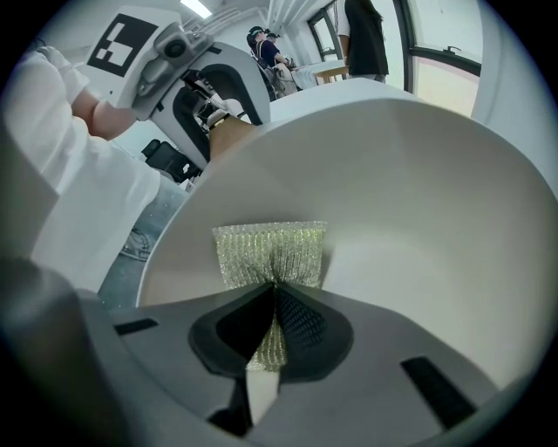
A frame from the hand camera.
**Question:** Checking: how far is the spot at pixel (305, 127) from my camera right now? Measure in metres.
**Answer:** Around 0.092 metres.

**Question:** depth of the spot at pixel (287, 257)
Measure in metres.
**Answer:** Around 0.122 metres.

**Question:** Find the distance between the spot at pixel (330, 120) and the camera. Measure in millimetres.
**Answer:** Around 85 millimetres.

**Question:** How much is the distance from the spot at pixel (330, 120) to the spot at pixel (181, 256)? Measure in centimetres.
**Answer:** Around 16.3 centimetres.

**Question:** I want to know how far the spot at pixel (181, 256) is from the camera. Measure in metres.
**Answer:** Around 0.093 metres.

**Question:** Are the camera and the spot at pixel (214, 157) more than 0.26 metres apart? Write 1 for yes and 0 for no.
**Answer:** 0

